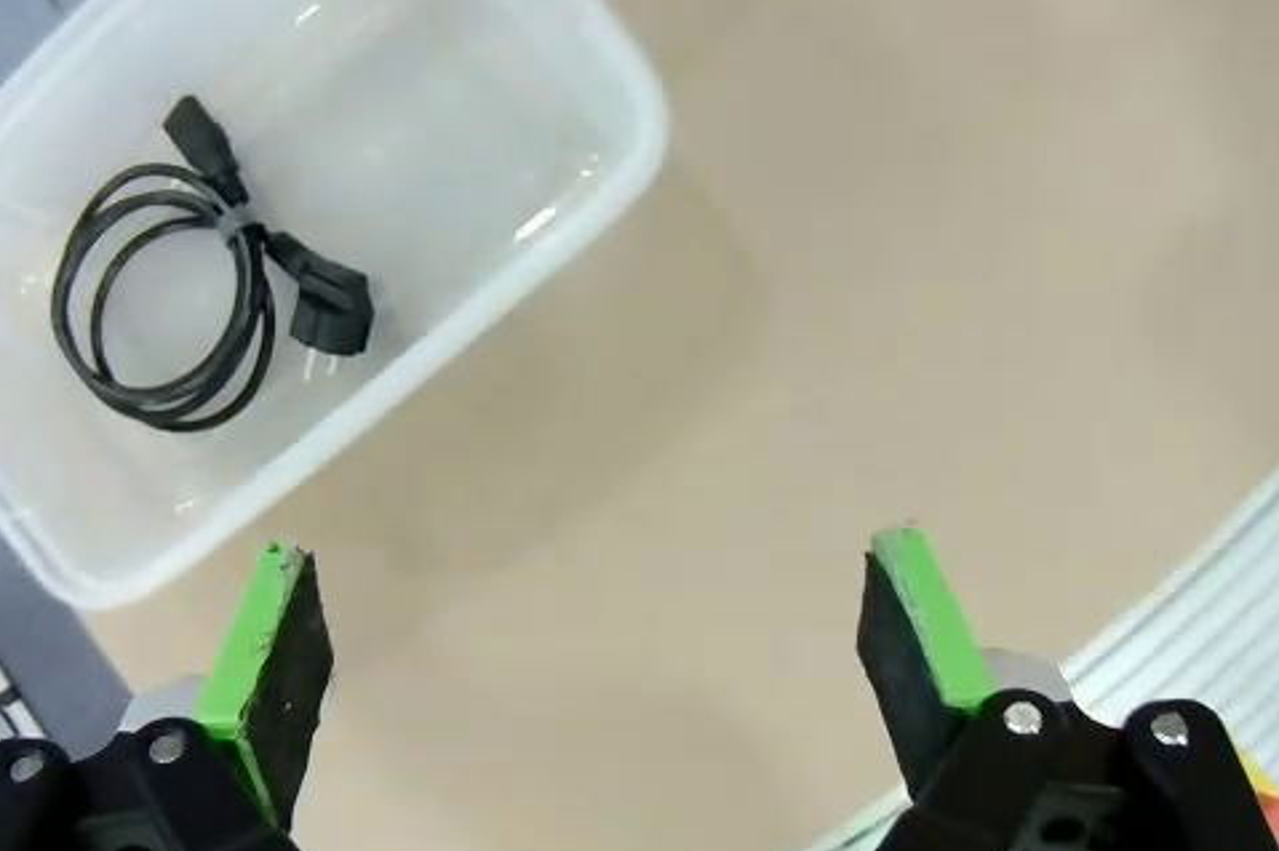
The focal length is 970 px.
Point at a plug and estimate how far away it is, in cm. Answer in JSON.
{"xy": [335, 300], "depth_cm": 42.2}
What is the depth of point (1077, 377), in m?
0.46
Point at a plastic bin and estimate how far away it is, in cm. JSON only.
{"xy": [433, 105], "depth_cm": 46.1}
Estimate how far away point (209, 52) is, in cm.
43.4
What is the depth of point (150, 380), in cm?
46.1
